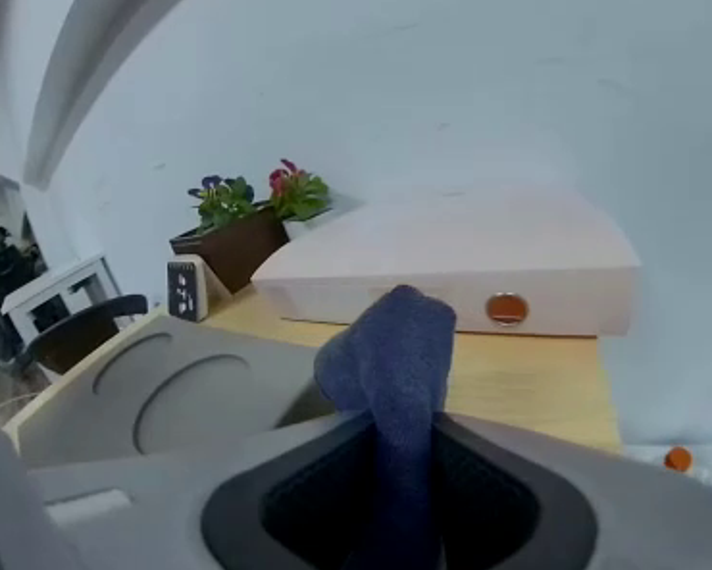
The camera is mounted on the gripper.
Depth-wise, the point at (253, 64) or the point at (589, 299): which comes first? point at (589, 299)
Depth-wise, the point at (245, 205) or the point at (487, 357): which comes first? point at (487, 357)
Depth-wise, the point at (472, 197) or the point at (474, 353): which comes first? point at (474, 353)
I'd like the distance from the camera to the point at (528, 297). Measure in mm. 167
